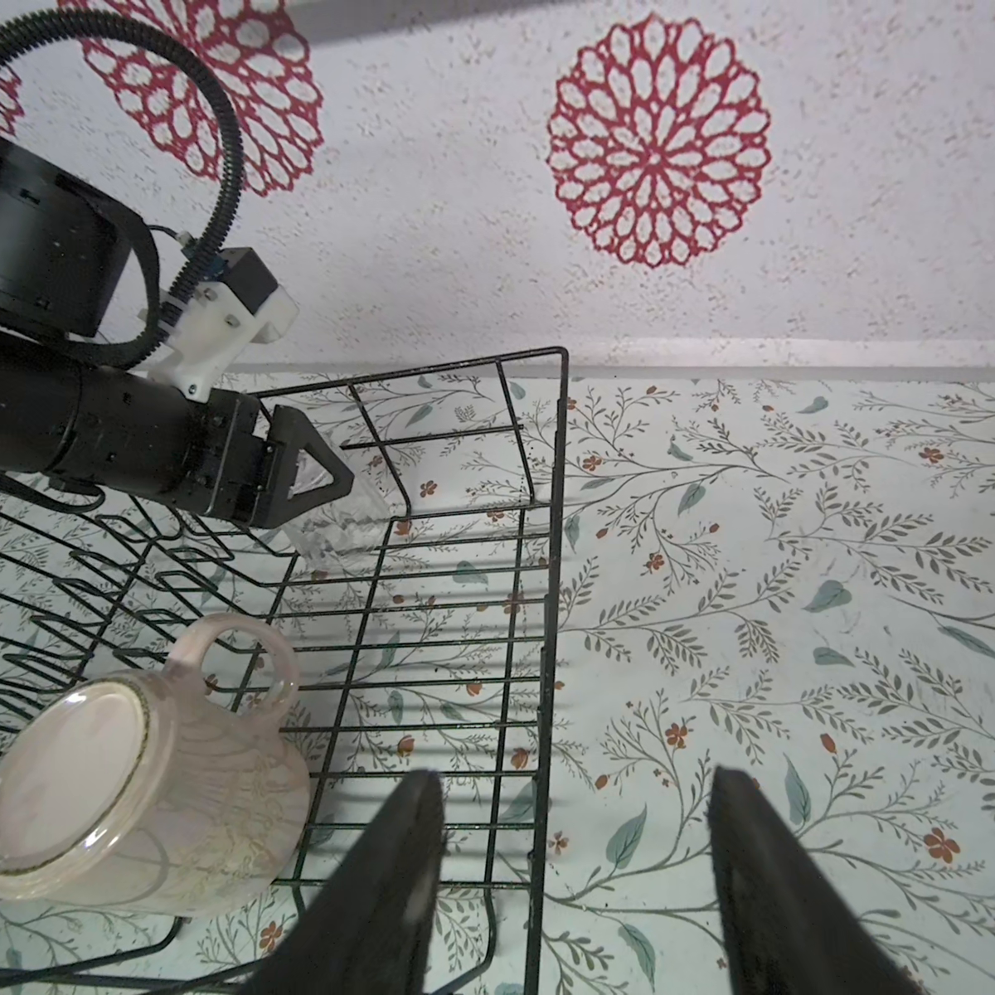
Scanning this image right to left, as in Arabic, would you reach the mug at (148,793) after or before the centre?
After
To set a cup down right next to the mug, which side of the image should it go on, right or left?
Left
